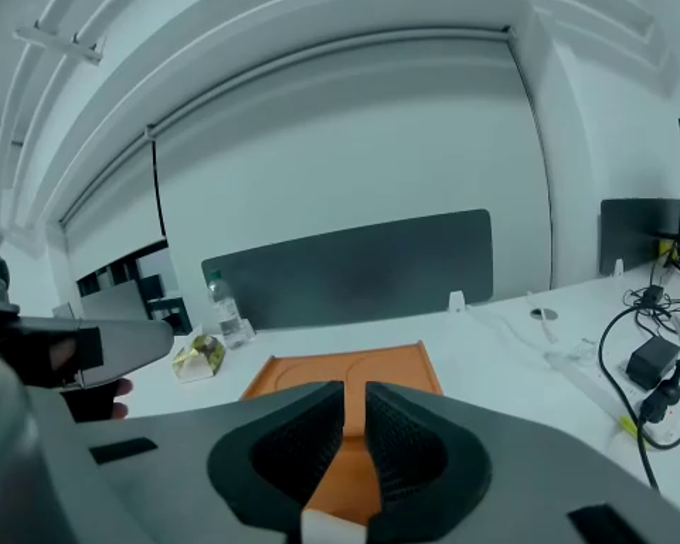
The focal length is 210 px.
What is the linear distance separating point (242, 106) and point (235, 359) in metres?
0.99

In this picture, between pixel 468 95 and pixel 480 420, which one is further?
pixel 468 95

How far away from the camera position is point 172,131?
0.86 m

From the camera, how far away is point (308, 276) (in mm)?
570

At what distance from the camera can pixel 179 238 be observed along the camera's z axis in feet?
3.17

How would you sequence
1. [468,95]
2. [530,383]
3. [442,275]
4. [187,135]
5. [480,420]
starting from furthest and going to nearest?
[187,135]
[468,95]
[442,275]
[530,383]
[480,420]

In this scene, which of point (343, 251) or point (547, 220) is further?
point (547, 220)

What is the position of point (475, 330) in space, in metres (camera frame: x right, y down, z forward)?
(0.302, 0.131, 0.419)

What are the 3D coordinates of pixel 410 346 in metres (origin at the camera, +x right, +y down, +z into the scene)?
(0.107, 0.114, 0.307)

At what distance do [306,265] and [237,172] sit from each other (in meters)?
0.60

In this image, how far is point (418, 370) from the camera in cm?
25.3

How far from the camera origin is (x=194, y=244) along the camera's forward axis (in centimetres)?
94.8

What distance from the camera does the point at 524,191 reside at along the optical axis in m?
0.63

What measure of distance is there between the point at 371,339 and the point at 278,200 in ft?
2.10

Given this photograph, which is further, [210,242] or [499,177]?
[210,242]

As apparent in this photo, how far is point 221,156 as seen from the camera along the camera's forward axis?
32.77 inches

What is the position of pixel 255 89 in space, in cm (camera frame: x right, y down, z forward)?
(-37.3, -78.9, 74.4)

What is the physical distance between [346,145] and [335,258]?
1.554 ft

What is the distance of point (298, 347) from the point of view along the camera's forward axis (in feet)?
1.71

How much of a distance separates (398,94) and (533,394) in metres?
0.95

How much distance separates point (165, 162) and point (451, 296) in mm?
1432

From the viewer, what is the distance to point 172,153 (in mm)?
881

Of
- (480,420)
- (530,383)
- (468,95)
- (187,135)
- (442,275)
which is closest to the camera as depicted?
(480,420)
